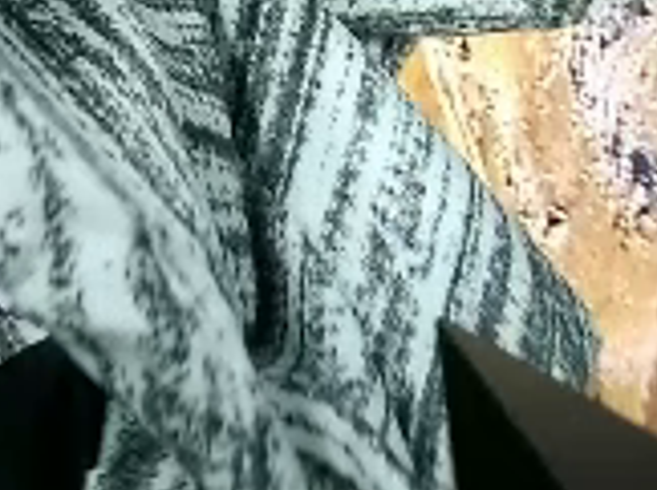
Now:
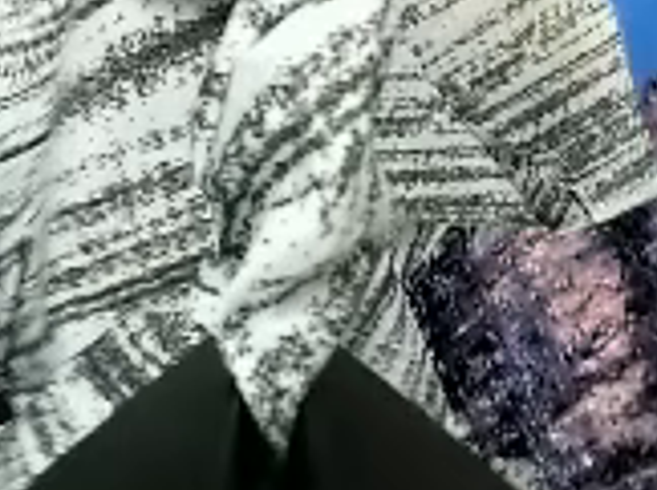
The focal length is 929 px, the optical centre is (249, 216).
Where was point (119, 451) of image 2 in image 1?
on the gripper
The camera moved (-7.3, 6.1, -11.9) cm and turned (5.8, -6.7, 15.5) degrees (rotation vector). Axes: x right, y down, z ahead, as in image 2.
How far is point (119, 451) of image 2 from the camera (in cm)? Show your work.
Same point in image 1: it moves with the camera, so can't triangulate
Estimated depth ≈ 10.2 cm
